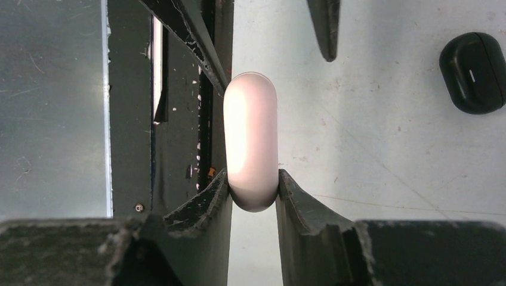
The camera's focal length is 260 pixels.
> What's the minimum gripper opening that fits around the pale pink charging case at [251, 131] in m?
0.023 meters
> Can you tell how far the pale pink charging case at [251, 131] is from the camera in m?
0.108 meters
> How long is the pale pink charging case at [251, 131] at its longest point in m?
0.063 meters
